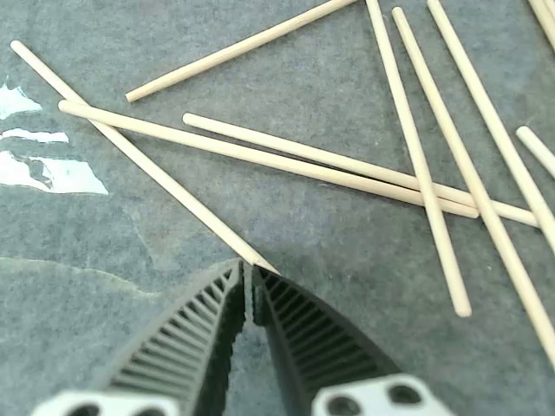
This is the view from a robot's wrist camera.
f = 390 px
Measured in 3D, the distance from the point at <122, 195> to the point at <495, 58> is 19.7 cm.
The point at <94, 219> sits 16.9 cm from the camera.
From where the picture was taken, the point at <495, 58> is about 20.3 cm away.
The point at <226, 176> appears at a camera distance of 17.8 cm.
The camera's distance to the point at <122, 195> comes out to 17.3 cm.
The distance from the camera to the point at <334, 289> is 16.0 cm.
